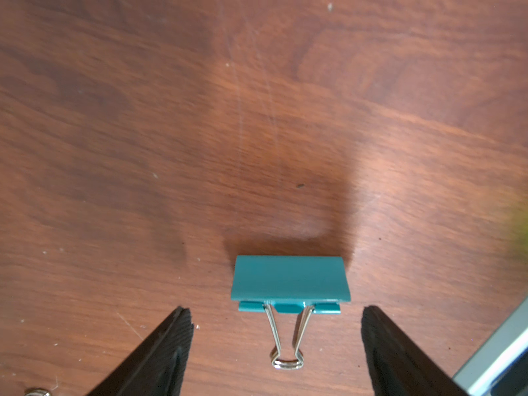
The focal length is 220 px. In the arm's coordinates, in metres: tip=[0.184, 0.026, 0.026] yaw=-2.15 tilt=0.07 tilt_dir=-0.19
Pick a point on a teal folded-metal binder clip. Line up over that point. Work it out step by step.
Teal folded-metal binder clip: pixel (295, 283)
Spot straight below the gripper: (280, 299)
Offset right in the picture ~ 0.006 m
Offset up in the picture ~ 0.015 m
Picture right, in the arm's axes = (cos(yaw), sin(yaw)) = (cos(-2.15), sin(-2.15)) = (-0.547, -0.837)
Picture up, in the arm's axes = (-sin(yaw), cos(yaw)) = (0.837, -0.547)
Move = offset right * picture right + offset up * picture up = 0.006 * (-0.547, -0.837) + 0.015 * (0.837, -0.547) = (0.009, -0.013) m
Goal = tip + move = (0.184, 0.026) + (0.009, -0.013) = (0.193, 0.013) m
Length of the move = sqrt(0.009**2 + (-0.013)**2) = 0.016 m
Lined up before the move (within 0.02 m)? 0.016 < 0.02, so yes
